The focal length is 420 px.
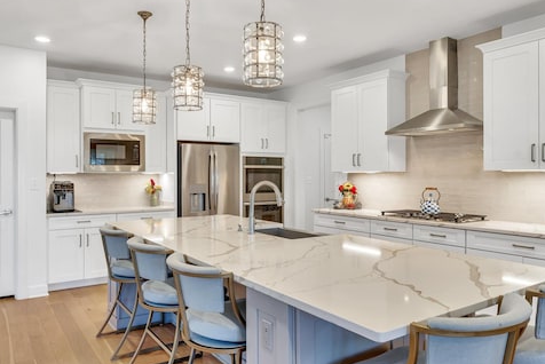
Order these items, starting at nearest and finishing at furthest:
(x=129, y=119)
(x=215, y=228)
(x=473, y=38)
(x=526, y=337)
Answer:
(x=526, y=337), (x=215, y=228), (x=473, y=38), (x=129, y=119)

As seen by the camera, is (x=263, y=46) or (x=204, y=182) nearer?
(x=263, y=46)

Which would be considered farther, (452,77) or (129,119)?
(129,119)

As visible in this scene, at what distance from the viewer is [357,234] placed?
14.9ft

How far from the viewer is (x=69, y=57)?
4743 millimetres

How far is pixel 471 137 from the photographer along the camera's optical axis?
4.11 meters

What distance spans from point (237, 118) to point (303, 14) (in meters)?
2.58

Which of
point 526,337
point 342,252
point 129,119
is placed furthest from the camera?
point 129,119

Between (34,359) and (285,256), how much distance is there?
6.82ft

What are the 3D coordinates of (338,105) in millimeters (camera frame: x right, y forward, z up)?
(798, 5129, 927)

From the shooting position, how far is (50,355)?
3.04 meters

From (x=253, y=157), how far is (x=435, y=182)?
8.50 feet

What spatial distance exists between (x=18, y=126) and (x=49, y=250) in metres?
1.36

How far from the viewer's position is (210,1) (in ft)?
10.6

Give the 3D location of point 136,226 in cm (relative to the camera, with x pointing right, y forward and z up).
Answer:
(-108, 336, -35)

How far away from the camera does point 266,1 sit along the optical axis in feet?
10.7

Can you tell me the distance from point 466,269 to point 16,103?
4.45m

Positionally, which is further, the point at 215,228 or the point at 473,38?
the point at 473,38

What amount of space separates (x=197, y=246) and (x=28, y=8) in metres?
2.45

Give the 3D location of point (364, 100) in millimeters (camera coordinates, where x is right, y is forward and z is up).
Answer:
(1043, 4789, 929)

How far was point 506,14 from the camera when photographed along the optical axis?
11.5 feet

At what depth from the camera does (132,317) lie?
2922 mm

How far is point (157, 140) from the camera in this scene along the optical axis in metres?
5.47
